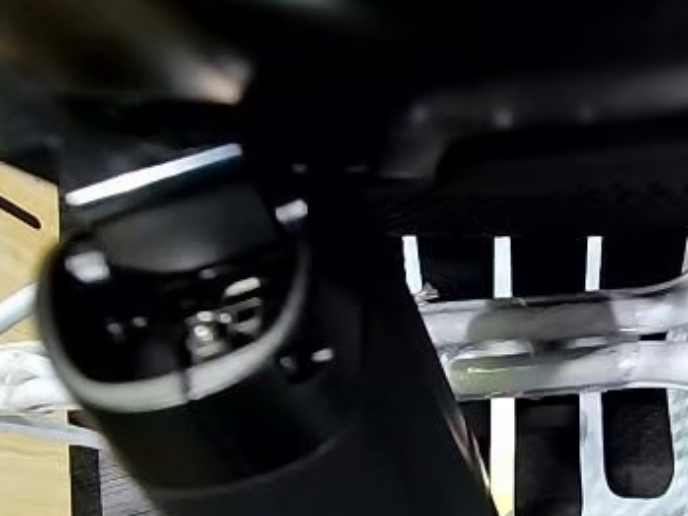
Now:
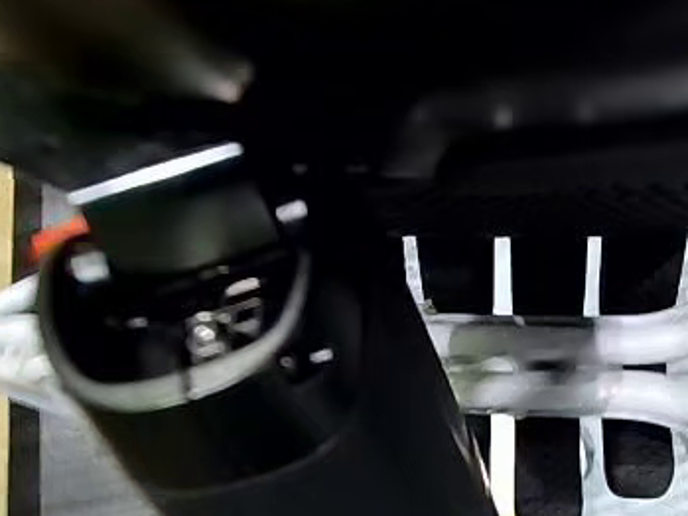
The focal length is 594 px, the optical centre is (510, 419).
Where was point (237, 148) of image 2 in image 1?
on the gripper
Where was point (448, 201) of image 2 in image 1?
on the gripper
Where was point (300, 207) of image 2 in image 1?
on the gripper
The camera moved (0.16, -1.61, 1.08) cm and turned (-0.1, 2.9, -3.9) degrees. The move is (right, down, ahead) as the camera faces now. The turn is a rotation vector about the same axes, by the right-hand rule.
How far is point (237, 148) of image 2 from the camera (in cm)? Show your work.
In image 1: it moves with the camera, so can't triangulate
Depth ≈ 5.0 cm
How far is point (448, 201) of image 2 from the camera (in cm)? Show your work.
In image 1: it moves with the camera, so can't triangulate
Depth ≈ 6.3 cm
